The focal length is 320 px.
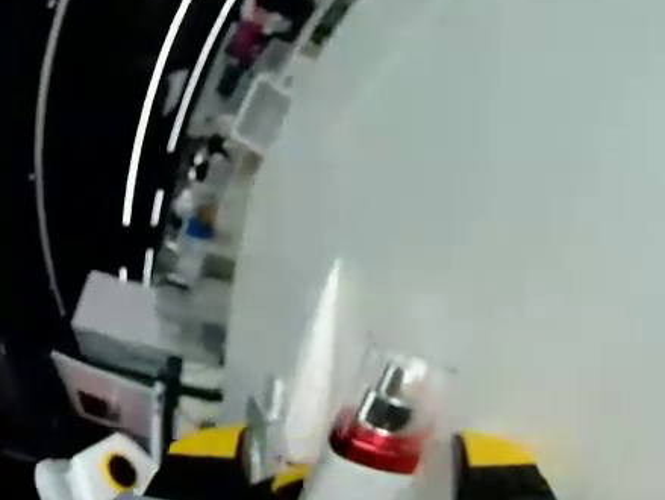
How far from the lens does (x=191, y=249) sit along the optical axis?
112.26 inches

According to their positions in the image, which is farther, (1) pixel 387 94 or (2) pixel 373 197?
(1) pixel 387 94

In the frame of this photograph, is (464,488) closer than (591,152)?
Yes

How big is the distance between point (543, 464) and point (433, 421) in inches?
2.25

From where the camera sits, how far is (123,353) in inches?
117.46

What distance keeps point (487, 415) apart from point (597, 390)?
0.047 metres

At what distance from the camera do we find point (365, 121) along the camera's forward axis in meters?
0.303

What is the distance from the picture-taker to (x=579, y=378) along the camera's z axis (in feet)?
0.245

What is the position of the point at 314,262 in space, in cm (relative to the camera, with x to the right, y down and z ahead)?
(-1.7, 1.2, 31.0)

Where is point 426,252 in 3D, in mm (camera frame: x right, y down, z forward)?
(50, 1, 168)

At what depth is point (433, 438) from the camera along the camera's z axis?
0.119 meters

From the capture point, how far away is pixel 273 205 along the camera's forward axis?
58.5cm

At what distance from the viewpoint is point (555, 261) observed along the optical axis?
98mm

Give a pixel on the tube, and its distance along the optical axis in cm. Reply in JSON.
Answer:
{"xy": [314, 393], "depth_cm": 20.3}

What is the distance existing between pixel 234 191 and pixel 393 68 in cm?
240.5

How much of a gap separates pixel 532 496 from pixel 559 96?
154 millimetres

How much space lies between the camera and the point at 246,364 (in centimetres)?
45.1

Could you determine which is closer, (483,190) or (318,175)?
(483,190)
